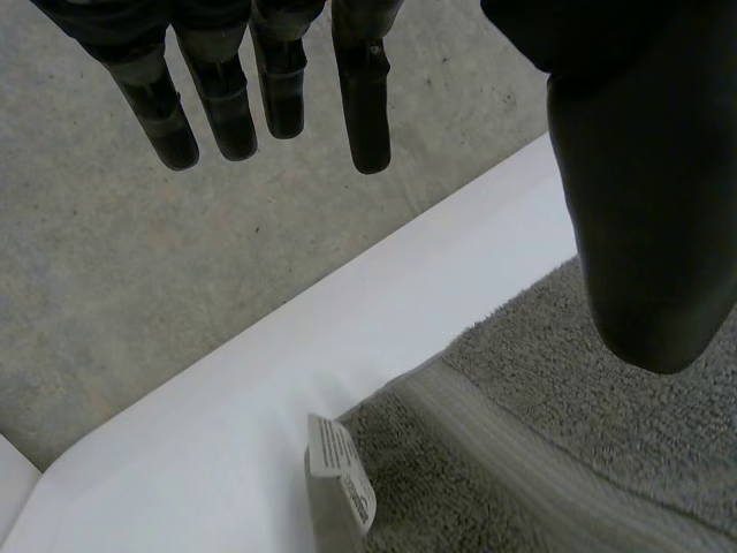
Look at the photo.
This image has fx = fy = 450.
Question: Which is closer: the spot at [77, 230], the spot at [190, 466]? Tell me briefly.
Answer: Going with the spot at [190, 466].

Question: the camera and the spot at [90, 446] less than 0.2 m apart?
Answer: no

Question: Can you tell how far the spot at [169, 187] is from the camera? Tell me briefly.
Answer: I'd estimate 0.521 m.

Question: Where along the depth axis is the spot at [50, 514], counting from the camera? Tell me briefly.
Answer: Depth: 0.406 m.

